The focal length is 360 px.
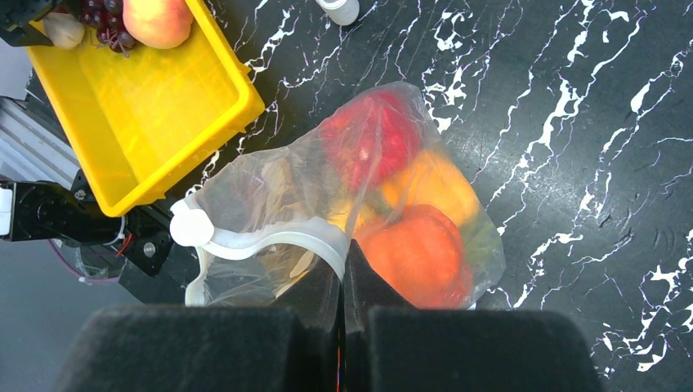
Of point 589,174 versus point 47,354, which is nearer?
point 589,174

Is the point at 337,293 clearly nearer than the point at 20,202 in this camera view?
Yes

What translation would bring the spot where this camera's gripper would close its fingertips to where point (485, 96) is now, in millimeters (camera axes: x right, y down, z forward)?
(140, -122, 204)

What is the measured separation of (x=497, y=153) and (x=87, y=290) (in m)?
0.598

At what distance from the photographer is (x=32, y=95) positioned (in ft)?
1.830

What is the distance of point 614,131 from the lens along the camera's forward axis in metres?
0.320

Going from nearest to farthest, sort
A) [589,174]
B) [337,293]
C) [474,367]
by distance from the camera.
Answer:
[474,367] → [337,293] → [589,174]

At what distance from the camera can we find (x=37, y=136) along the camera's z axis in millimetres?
560

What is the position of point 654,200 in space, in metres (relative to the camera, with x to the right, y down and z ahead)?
(0.274, 0.001, 0.311)

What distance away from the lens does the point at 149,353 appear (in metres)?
0.032

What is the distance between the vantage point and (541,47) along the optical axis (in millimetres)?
337

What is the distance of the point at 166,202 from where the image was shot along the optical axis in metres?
0.480

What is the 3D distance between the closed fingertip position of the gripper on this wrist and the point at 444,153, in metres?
0.249

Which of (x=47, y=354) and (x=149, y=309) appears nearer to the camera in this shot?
(x=149, y=309)

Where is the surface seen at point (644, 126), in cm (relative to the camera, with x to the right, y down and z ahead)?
(26.6, -6.6, 31.3)

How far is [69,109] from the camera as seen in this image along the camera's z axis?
462 millimetres

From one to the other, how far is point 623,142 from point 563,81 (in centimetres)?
7.7

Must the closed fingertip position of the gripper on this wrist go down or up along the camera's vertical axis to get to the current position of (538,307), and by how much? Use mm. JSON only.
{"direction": "down", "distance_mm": 86}

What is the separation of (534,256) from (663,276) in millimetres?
105

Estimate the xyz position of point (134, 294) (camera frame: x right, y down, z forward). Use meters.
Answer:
(-0.302, 0.135, 0.499)

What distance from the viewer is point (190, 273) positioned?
1.531 ft

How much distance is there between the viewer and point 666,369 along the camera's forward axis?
0.311 meters

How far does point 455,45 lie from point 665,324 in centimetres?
32.3

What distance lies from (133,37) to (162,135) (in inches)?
4.99

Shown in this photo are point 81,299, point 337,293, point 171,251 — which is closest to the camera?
point 337,293

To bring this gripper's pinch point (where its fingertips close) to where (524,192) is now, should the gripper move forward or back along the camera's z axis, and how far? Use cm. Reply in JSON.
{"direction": "forward", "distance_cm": 19.5}

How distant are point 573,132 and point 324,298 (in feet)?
1.112
